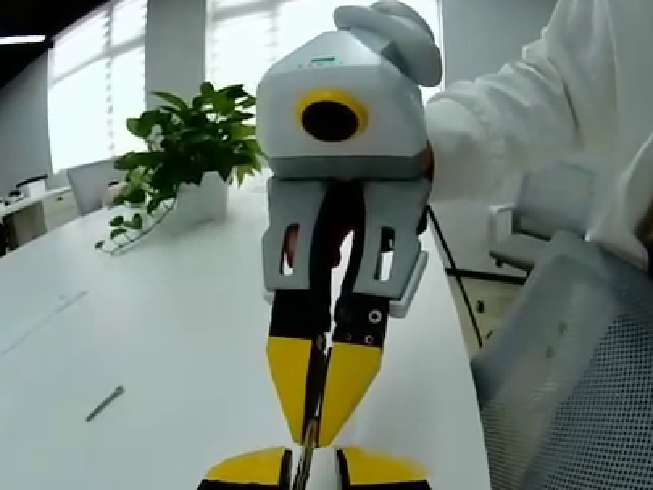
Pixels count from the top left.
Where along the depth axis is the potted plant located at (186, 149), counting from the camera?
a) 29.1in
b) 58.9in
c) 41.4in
a) 29.1in
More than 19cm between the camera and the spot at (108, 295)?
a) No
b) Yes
b) Yes
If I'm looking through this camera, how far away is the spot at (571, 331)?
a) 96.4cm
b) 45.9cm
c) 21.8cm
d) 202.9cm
c) 21.8cm
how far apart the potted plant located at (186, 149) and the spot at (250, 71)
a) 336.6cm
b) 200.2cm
b) 200.2cm
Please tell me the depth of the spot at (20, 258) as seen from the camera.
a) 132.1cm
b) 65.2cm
b) 65.2cm
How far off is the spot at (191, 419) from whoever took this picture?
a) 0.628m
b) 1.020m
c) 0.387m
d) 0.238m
d) 0.238m
